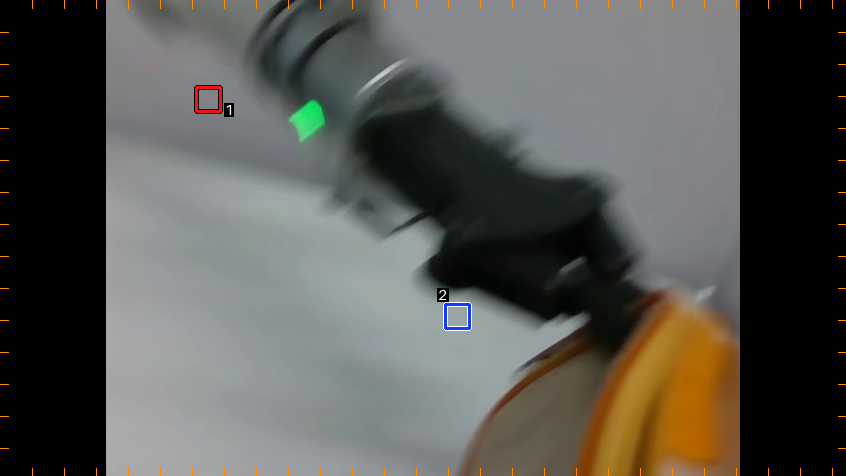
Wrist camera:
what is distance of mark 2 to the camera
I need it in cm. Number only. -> 72.2
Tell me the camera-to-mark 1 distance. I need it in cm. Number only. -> 81.6
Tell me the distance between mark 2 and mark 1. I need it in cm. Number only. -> 31.1
